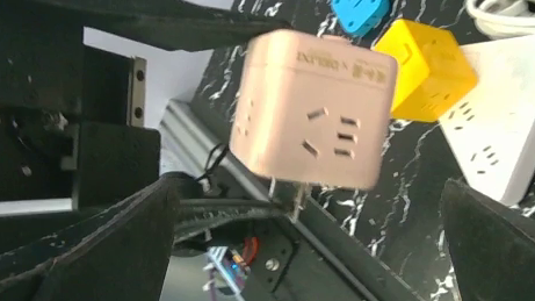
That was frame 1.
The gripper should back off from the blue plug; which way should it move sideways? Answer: left
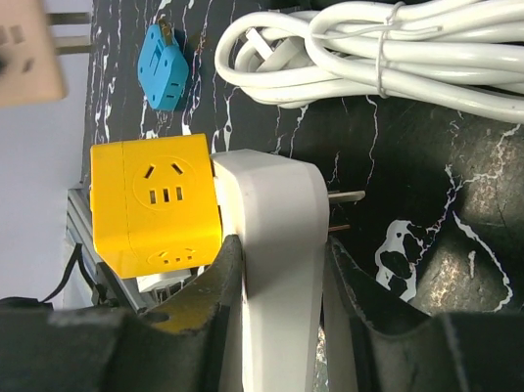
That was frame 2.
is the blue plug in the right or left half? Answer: left
